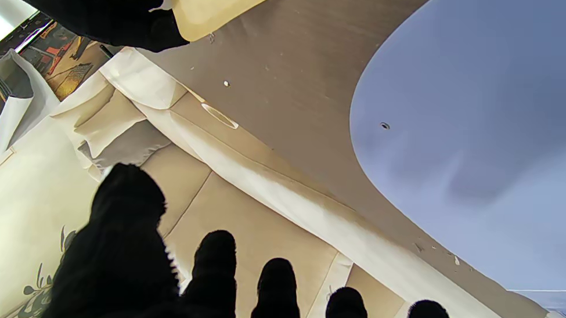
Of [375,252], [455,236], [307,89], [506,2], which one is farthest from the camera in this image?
[375,252]

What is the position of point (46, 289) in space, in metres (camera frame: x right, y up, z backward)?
(-0.564, -0.312, -0.728)

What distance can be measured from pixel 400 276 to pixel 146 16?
467 millimetres

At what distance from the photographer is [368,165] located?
0.806 feet

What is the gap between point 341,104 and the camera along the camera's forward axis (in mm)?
292

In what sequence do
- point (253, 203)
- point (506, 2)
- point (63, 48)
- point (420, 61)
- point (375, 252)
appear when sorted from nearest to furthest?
1. point (506, 2)
2. point (420, 61)
3. point (375, 252)
4. point (253, 203)
5. point (63, 48)

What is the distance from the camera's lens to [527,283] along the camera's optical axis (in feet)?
0.814

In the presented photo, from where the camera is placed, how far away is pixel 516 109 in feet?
0.430

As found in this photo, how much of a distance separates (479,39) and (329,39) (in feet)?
0.427

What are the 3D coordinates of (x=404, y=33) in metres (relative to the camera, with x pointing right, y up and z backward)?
(0.049, 0.051, -0.132)

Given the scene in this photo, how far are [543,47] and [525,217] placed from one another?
0.116 metres

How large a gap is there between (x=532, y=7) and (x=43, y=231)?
3.484ft

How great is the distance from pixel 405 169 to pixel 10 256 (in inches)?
40.79

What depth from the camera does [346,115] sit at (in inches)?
11.82

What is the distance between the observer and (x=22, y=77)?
278.5cm

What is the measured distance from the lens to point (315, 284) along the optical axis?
51.2 centimetres

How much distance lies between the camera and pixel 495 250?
0.236 meters

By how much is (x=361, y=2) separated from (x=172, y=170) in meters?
0.745

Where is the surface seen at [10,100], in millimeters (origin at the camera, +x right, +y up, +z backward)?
(-2266, 484, -2621)

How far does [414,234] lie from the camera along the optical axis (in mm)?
391

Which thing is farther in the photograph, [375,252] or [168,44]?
[375,252]

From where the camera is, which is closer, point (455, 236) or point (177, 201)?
point (455, 236)

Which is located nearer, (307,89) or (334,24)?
(334,24)
